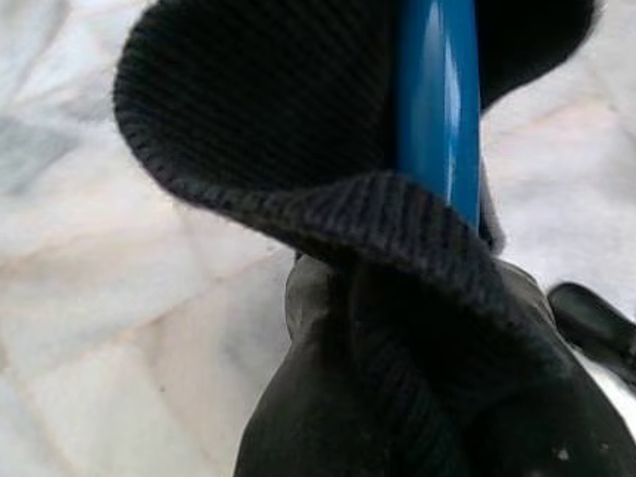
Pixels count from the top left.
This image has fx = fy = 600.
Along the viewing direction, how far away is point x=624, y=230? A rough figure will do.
Roughly 74 centimetres.
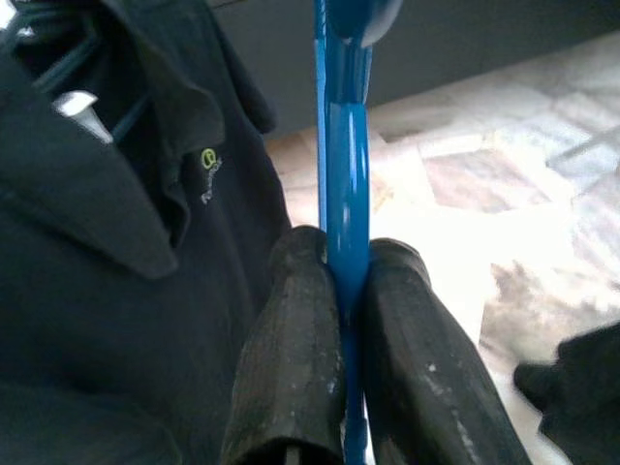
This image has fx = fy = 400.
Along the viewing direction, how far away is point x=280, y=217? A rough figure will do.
Roughly 54 centimetres.
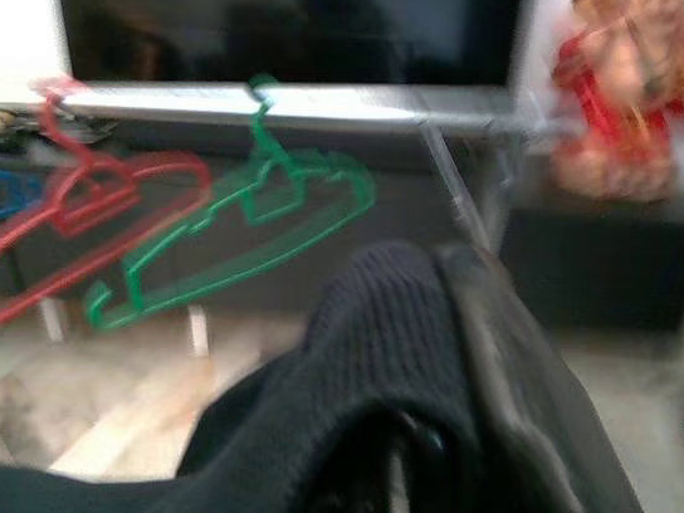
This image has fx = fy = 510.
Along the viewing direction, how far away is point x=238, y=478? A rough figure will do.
Roughly 8 centimetres.
